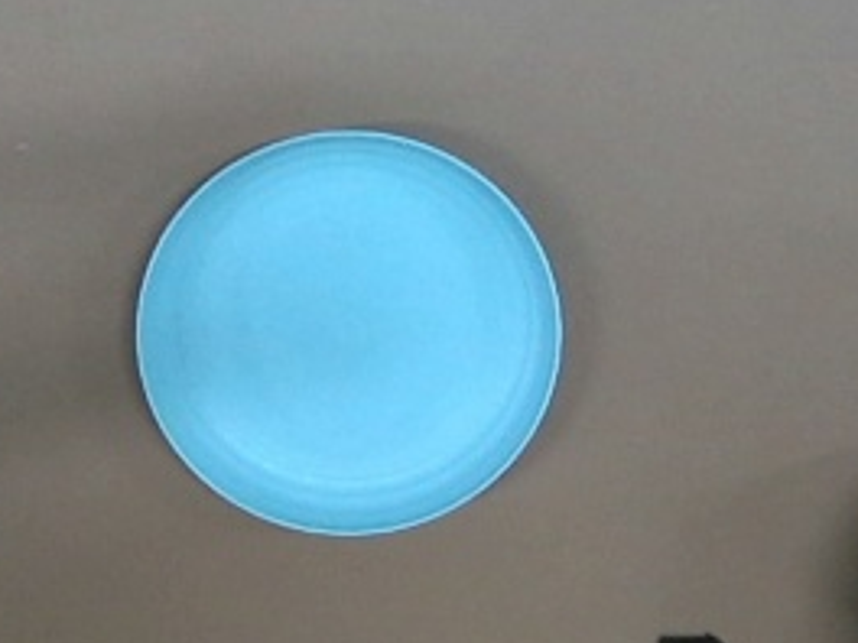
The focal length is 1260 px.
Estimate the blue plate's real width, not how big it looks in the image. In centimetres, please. I'd put it at 20.7cm.
